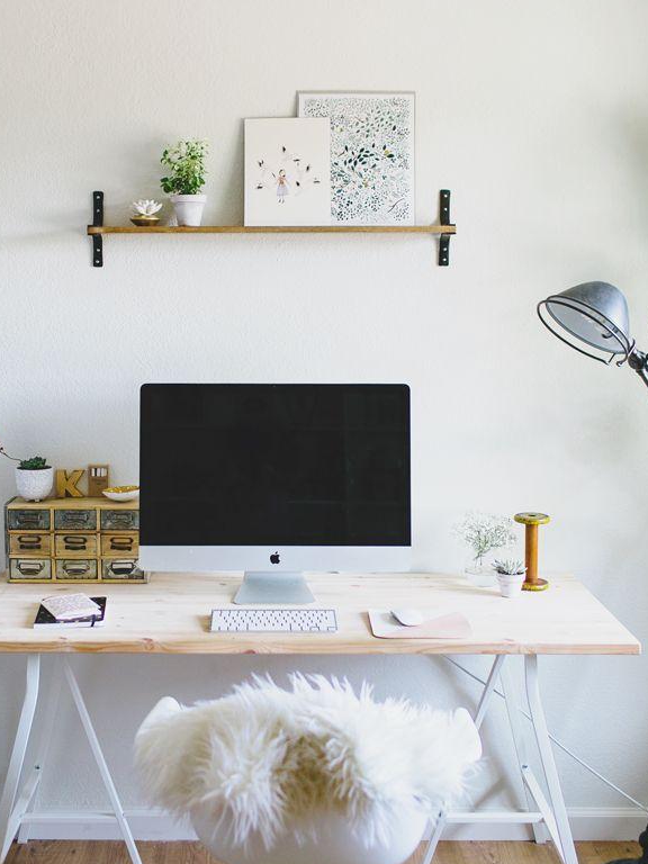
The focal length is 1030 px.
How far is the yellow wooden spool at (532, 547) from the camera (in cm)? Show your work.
Edges: (531, 512), (531, 591)
Actual span ≈ 20.1 cm
Span in the image = 591 − 512 = 79 px
Distance from the camera = focal length × actual span / span in the image = 1030 × 20.1 / 79 = 262.1 cm
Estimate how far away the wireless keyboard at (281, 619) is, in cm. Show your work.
Edges: (209, 620), (337, 620)
Actual span ≈ 28.9 cm
Span in the image = 337 − 209 = 128 px
Distance from the camera = focal length × actual span / span in the image = 1030 × 28.9 / 128 = 232.6 cm
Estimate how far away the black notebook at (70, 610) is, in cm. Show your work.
Edges: (37, 609), (105, 610)
Actual span ≈ 15.3 cm
Span in the image = √((105 − 37)² + (610 − 609)²) = 68 px
Distance from the camera = focal length × actual span / span in the image = 1030 × 15.3 / 68 = 231.8 cm
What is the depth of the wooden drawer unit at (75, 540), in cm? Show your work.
Edges: (4, 540), (139, 540)
Actual span ≈ 33.7 cm
Span in the image = 139 − 4 = 135 px
Distance from the camera = focal length × actual span / span in the image = 1030 × 33.7 / 135 = 257.1 cm
